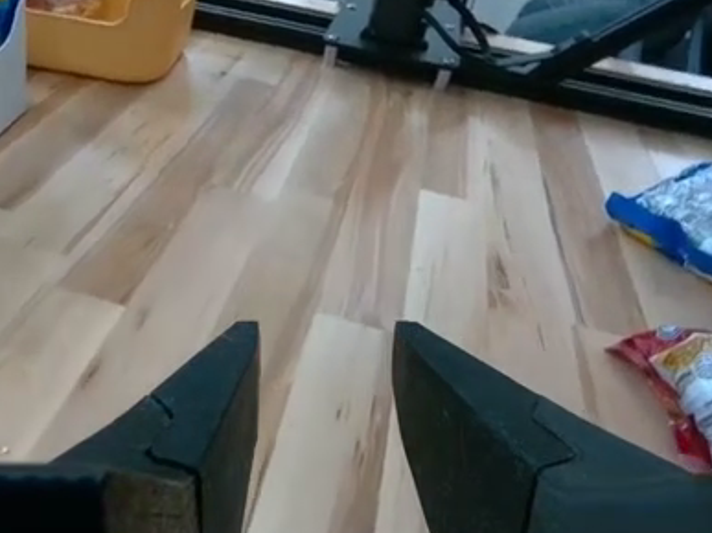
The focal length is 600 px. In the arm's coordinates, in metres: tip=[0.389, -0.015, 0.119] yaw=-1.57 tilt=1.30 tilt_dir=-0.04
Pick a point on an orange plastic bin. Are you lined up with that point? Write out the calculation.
Orange plastic bin: pixel (122, 45)
Where the gripper would land if lowered vertically: below the image
Gap right in the image ≈ -0.118 m
Gap up in the image ≈ 0.364 m
Image right, in the arm's axes = (cos(yaw), sin(yaw)) = (cos(-1.57), sin(-1.57)) = (0.001, -1.000)
Image up, in the arm's axes = (-sin(yaw), cos(yaw)) = (1.000, 0.001)
Move = gap right × image right + gap up × image up = -0.118 × (0.001, -1.000) + 0.364 × (1.000, 0.001) = (0.364, 0.118) m
New position = tip + move = (0.389, -0.015) + (0.364, 0.118) = (0.753, 0.103) m
Distance to move = √(0.364² + 0.118²) = 0.383 m
Lined up (within 0.02 m)? 0.383 ≥ 0.02, so no
